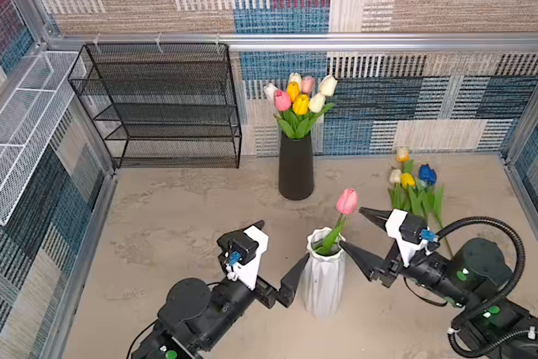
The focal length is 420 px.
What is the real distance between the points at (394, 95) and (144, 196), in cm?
73.9
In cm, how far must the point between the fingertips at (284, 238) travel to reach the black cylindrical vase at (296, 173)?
45.6
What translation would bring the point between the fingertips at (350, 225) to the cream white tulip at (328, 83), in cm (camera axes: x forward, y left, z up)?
24.8, 1.7, 29.9
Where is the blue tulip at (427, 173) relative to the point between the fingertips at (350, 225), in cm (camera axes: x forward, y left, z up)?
45.2, -26.6, 11.1
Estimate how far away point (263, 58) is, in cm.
103.5
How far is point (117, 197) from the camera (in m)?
1.16
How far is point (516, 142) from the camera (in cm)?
124.6
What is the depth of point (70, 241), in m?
1.06
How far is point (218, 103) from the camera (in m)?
1.14
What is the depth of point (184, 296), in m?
0.54
